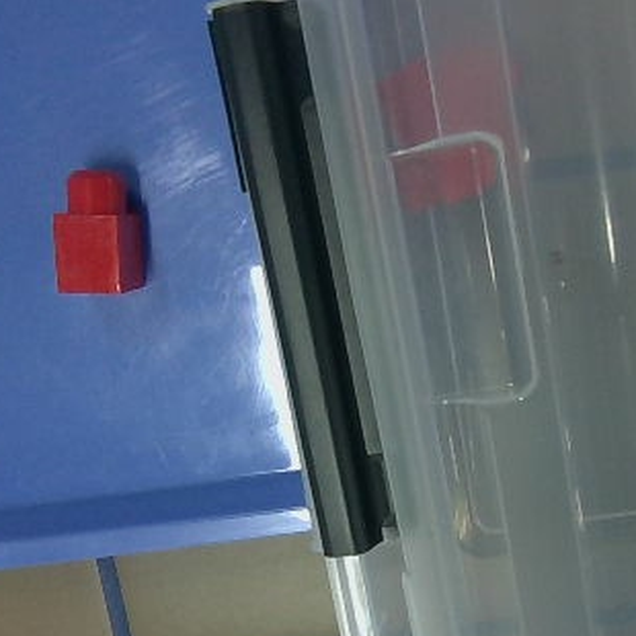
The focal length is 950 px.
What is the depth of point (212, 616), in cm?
51.5
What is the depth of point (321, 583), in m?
0.508
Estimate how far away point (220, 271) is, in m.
0.474
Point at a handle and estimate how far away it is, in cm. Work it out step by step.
Pixel: (259, 48)
Edge pixels: (250, 3), (360, 552)
Span in the image = sqrt((360 - 250)^2 + (552 - 3)^2) = 560 px
Real span: about 17.3 cm
Depth = focal length * real span / span in the image = 950 * 17.3 / 560 = 29.3 cm
